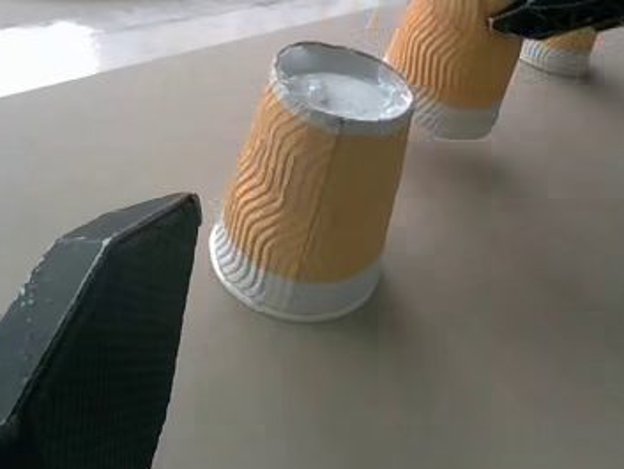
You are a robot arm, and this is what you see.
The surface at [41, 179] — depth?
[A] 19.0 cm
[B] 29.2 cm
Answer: [B]
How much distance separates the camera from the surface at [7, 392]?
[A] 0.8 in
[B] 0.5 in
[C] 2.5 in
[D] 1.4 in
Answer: [C]
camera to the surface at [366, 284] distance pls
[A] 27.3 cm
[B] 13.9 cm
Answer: [A]
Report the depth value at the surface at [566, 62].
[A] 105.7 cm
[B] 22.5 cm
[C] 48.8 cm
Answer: [C]
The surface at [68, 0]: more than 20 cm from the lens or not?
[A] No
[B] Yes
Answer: [B]
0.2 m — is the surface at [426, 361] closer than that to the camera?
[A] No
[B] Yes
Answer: [A]
